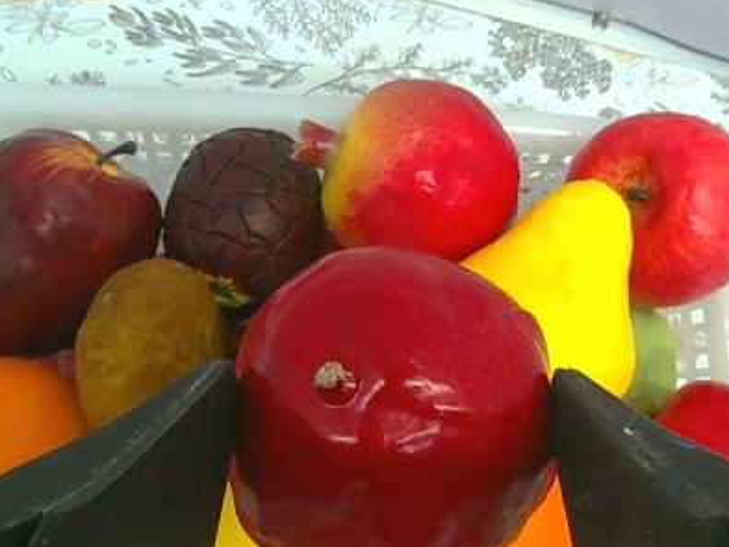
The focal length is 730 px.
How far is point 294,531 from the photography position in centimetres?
13.4

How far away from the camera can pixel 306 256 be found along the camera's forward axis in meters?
0.280

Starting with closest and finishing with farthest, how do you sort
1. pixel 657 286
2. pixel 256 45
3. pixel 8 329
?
pixel 8 329, pixel 657 286, pixel 256 45

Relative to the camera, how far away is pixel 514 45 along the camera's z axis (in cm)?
44.1

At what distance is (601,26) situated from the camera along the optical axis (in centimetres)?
46.6

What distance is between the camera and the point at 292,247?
0.888 ft

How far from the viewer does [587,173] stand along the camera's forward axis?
0.291 meters

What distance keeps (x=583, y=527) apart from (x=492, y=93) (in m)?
0.351

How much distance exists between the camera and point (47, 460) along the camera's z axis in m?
0.095

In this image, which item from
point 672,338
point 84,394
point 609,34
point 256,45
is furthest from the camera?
point 609,34

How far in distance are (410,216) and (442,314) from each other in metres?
0.113

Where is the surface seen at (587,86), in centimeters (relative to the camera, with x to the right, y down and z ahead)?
(13.7, -11.5, 44.3)

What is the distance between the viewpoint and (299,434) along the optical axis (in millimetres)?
131

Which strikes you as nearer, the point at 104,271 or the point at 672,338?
the point at 104,271

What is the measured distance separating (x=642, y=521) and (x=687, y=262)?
19.9 centimetres

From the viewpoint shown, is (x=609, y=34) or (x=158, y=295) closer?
(x=158, y=295)

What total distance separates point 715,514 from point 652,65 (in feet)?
1.437

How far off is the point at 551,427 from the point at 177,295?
0.146 metres

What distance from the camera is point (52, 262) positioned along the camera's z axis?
0.251 metres

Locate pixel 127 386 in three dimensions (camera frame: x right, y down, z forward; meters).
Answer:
(-0.072, 0.035, 0.225)

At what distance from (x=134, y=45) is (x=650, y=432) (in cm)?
37.6

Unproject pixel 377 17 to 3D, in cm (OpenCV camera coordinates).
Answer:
(0.8, -15.0, 43.2)

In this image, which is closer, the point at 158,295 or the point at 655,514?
the point at 655,514
